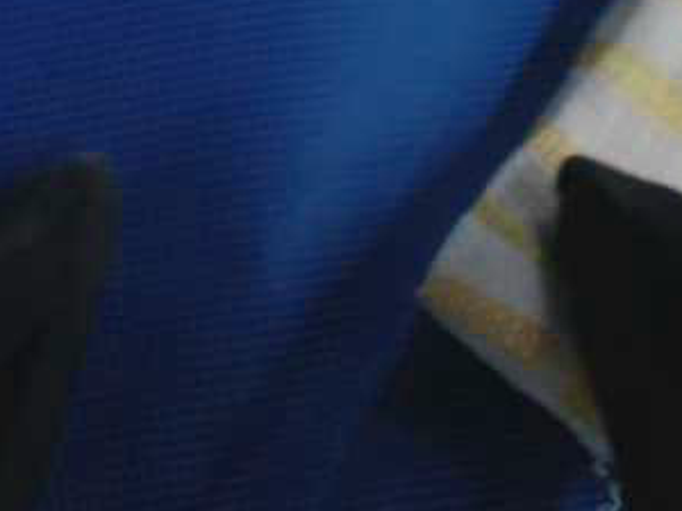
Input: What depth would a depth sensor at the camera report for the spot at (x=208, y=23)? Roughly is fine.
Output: About 6 inches from the camera.
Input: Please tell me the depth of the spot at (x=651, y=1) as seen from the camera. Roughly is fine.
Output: Roughly 6 inches.
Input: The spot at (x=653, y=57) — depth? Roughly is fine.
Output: Maybe 6 inches.
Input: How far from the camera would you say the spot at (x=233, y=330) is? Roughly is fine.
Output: The spot at (x=233, y=330) sits about 6 inches away.
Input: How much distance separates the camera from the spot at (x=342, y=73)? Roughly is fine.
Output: Around 6 inches.
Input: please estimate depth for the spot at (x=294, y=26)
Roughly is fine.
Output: 6 inches from the camera.
